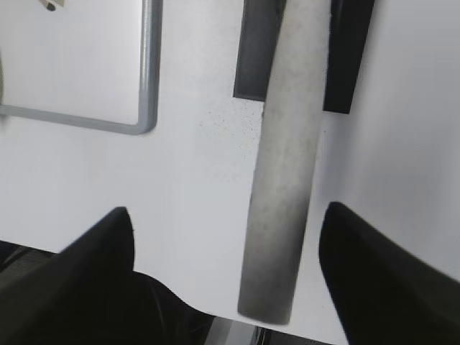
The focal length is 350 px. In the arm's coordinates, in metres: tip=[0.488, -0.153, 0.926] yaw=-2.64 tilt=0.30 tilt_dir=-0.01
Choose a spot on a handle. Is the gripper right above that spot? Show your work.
Handle: at (284, 180)
Going straight down, the gripper lands at: (275, 142)
Gap right in the picture ≈ 0.018 m
Gap up in the picture ≈ 0.023 m (measured in the arm's xy plane; from this camera angle, the point appears below the landing spot)
Picture right, in the arm's axes = (cos(yaw), sin(yaw)) = (cos(-2.64), sin(-2.64)) = (-0.877, -0.481)
Picture up, in the arm's axes = (-sin(yaw), cos(yaw)) = (0.481, -0.877)
Move = gap right × picture right + gap up × picture up = 0.018 × (-0.877, -0.481) + 0.023 × (0.481, -0.877) = (-0.005, -0.029) m
Goal = tip + move = (0.488, -0.153) + (-0.005, -0.029) = (0.483, -0.182) m
Length of the move = √((-0.005)² + (-0.029)²) = 0.029 m
Lined up (within 0.02 m)? 0.029 ≥ 0.02, so no
